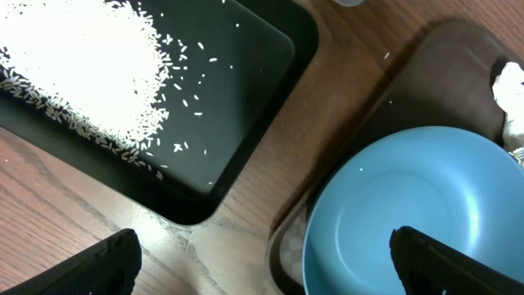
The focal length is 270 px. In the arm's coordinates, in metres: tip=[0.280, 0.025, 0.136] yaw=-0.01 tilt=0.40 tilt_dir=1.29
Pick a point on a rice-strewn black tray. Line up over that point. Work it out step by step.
Rice-strewn black tray: pixel (268, 46)
Going straight down, the gripper lands at: (245, 174)
Error right in the image: about 0.020 m
Error up in the image: about 0.112 m
Image right, in the arm's axes = (cos(yaw), sin(yaw)) = (cos(-0.01), sin(-0.01)) = (1.000, -0.010)
Image up, in the arm's axes = (-sin(yaw), cos(yaw)) = (0.010, 1.000)
Move = error right * image right + error up * image up = 0.020 * (1.000, -0.010) + 0.112 * (0.010, 1.000) = (0.021, 0.112) m
New position = tip + move = (0.280, 0.025) + (0.021, 0.112) = (0.301, 0.137) m
Distance to move = sqrt(0.021^2 + 0.112^2) = 0.114 m
Lined up before the move (within 0.02 m)? 0.114 >= 0.02, so no
